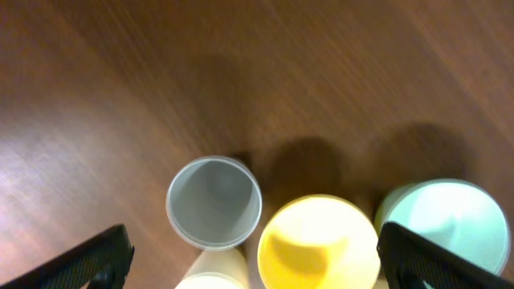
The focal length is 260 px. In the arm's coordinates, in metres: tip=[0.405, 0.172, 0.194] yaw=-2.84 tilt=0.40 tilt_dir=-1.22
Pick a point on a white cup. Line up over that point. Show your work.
White cup: at (213, 199)
Spot straight below the gripper: (260, 164)
Offset right in the image ≈ -0.054 m
Offset up in the image ≈ -0.042 m
Image right, in the arm's axes = (cos(yaw), sin(yaw)) = (cos(-2.84), sin(-2.84)) = (-0.955, -0.297)
Image up, in the arm's axes = (-sin(yaw), cos(yaw)) = (0.297, -0.955)
Move = offset right × image right + offset up × image up = -0.054 × (-0.955, -0.297) + (-0.042) × (0.297, -0.955) = (0.039, 0.056) m
Target = tip + move = (0.405, 0.172) + (0.039, 0.056) = (0.444, 0.228) m
Length of the move = √(0.039² + 0.056²) = 0.068 m
Lined up already (within 0.02 m)? 0.068 ≥ 0.02, so no
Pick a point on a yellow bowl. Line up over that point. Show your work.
Yellow bowl: at (316, 254)
Spot straight below the gripper: (260, 164)
Offset right in the image ≈ 0.067 m
Offset up in the image ≈ -0.105 m
Image right, in the arm's axes = (cos(yaw), sin(yaw)) = (cos(-2.84), sin(-2.84)) = (-0.955, -0.297)
Image up, in the arm's axes = (-sin(yaw), cos(yaw)) = (0.297, -0.955)
Move = offset right × image right + offset up × image up = 0.067 × (-0.955, -0.297) + (-0.105) × (0.297, -0.955) = (-0.095, 0.080) m
Target = tip + move = (0.405, 0.172) + (-0.095, 0.080) = (0.310, 0.252) m
Length of the move = √((-0.095)² + 0.080²) = 0.124 m
Lined up already (within 0.02 m)? 0.124 ≥ 0.02, so no
